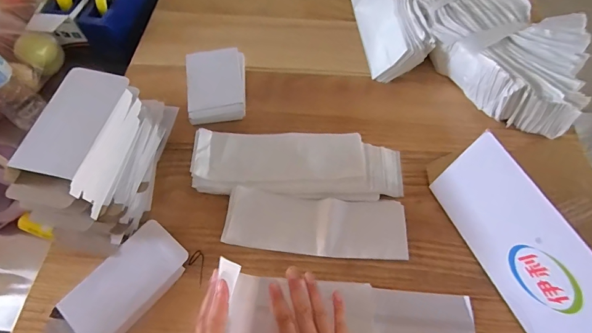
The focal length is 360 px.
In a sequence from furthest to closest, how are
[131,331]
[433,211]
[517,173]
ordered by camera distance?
[433,211] → [131,331] → [517,173]

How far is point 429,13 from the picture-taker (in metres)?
0.615

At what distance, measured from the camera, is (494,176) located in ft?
1.442

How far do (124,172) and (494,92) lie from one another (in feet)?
1.802

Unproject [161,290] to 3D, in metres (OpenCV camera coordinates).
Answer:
(-0.176, 0.163, 0.479)

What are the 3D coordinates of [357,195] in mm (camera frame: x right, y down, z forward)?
(88, 41, 519)

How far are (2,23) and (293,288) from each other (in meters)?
0.739

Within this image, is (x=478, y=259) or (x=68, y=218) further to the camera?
(x=478, y=259)

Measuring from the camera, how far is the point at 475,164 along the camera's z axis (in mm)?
458

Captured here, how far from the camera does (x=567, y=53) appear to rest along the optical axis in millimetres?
537

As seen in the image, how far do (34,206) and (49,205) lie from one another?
0.087 feet

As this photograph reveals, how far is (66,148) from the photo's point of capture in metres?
0.457

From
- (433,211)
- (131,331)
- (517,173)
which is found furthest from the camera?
(433,211)

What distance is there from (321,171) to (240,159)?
0.403ft

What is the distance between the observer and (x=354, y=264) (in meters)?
0.489

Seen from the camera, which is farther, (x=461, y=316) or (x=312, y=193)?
(x=312, y=193)

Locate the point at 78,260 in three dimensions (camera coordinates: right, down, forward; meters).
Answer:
(-0.301, 0.130, 0.504)

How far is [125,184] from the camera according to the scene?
50.2 cm

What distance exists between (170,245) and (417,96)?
46.9 centimetres

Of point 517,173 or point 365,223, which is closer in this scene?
point 517,173

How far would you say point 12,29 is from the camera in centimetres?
69.5

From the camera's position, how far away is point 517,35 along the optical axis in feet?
1.876

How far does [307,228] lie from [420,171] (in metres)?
0.193
